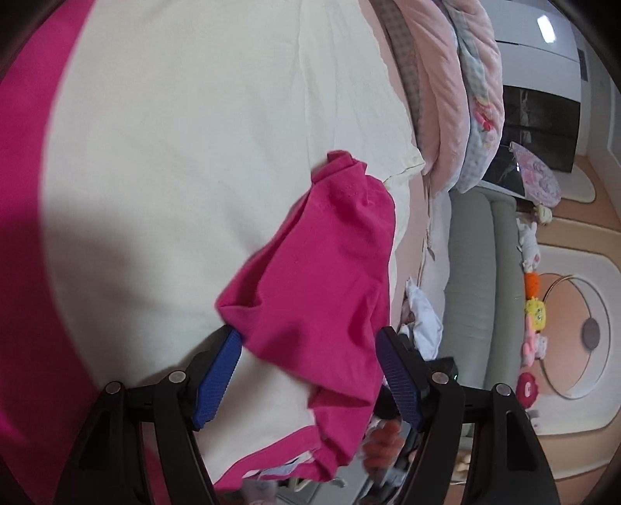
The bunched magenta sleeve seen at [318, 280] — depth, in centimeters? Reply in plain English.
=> The distance from the camera to the bunched magenta sleeve seen at [318, 280] is 15.1 centimeters.
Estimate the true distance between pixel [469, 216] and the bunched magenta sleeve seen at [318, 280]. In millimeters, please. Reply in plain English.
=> The distance from pixel [469, 216] to the bunched magenta sleeve seen at [318, 280] is 1444 millimeters.
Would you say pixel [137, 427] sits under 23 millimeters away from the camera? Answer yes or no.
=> No.
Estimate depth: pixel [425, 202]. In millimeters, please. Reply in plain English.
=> The distance between the lens and pixel [425, 202] is 779 millimeters.
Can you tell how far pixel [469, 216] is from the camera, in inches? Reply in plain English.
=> Pixel [469, 216] sits 46.3 inches from the camera.
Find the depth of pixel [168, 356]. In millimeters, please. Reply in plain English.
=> Seen from the camera, pixel [168, 356] lies at a depth of 84 millimeters.
